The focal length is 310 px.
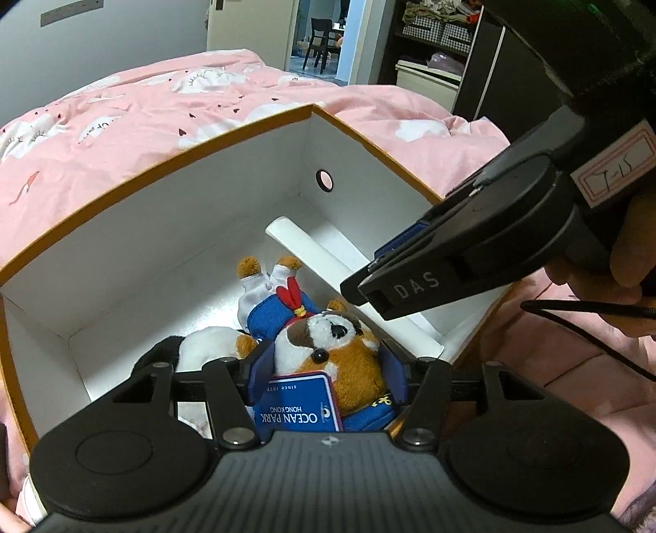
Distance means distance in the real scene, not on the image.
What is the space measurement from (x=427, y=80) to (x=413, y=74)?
0.114 metres

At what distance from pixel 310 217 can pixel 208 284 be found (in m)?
0.125

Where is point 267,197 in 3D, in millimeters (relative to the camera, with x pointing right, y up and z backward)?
(-61, 76, -292)

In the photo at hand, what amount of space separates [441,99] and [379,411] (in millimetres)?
2046

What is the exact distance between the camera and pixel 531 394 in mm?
70

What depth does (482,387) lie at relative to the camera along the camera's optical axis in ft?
0.260

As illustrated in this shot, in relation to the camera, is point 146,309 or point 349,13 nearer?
point 146,309

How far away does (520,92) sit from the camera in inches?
48.35

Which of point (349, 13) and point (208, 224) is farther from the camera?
point (349, 13)

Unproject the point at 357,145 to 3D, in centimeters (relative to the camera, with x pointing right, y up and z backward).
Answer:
(2.2, 10.1, -22.7)

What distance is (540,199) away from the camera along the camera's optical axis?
2.42 inches

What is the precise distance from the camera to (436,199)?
0.651 ft

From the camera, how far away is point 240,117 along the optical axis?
43.9 centimetres

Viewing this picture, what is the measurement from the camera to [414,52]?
164.1 centimetres

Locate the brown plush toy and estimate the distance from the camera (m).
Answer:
(328,345), 0.143 m

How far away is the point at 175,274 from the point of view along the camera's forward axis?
0.259 metres

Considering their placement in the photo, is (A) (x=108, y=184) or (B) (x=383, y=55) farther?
(B) (x=383, y=55)

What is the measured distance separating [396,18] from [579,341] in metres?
2.253
